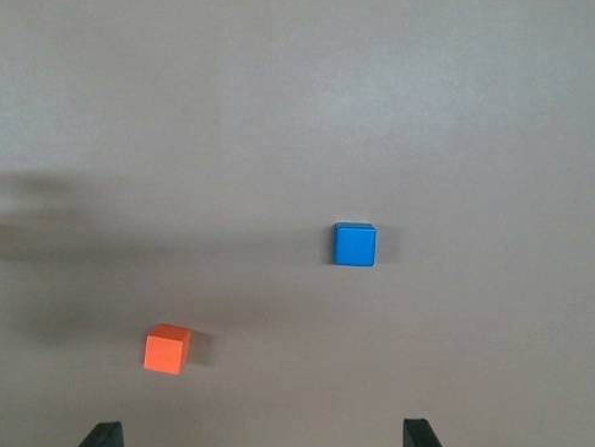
### An instruction says 'move ___ from the orange-red cube at (165, 350) to reach the blue block at (356, 240)' in the camera's view. Which word would make it wrong, right or left?
left

### From the camera's view, which side of the blue block at (356, 240) should you push, right or left, to slide it toward the orange-red cube at (165, 350)?
right

### If someone viewed this photo upside down, would the blue block at (356, 240) look lower than the orange-red cube at (165, 350) to them?
yes

